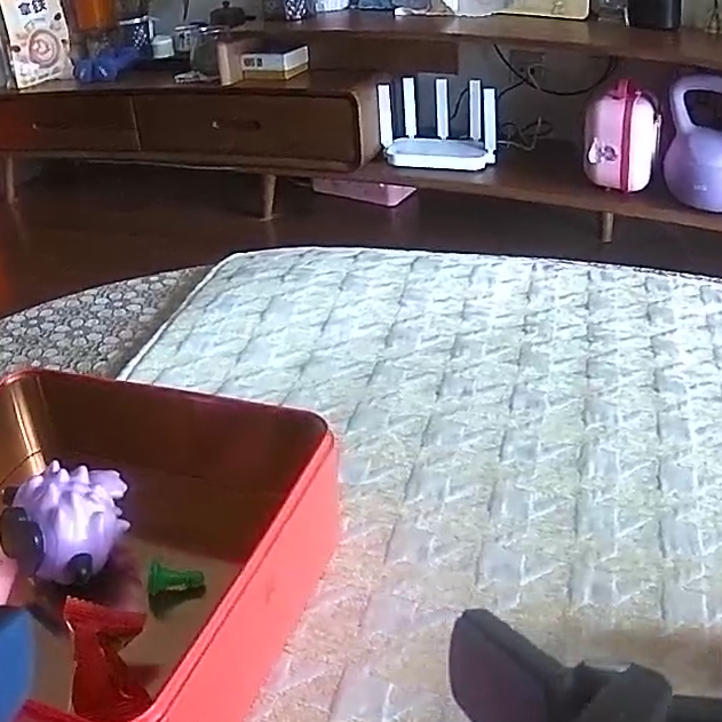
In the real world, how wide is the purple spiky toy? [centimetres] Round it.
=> The purple spiky toy is roughly 5 cm across.
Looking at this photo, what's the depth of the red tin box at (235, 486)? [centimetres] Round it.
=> The red tin box at (235, 486) has a depth from the camera of 43 cm.
